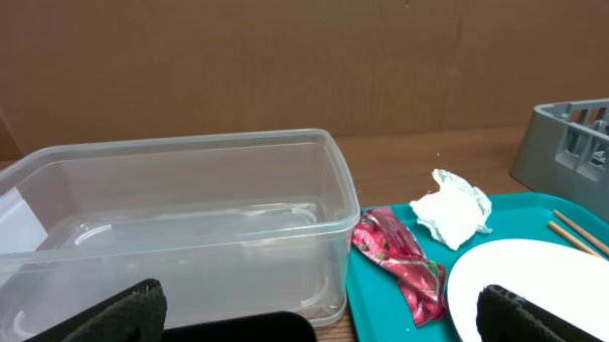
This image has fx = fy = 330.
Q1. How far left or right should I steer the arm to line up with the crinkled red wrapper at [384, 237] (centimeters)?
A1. 6.3 centimeters to the right

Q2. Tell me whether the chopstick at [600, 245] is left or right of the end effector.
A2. right

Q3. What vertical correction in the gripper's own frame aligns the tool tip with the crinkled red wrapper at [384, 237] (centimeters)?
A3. 12.9 centimeters down

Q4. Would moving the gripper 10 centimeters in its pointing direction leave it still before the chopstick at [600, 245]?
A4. yes

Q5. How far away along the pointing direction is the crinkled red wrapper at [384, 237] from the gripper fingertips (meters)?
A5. ~0.208 meters

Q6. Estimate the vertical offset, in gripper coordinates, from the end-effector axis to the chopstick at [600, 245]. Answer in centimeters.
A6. 13.9 centimeters down

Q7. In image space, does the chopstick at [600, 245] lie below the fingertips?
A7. no

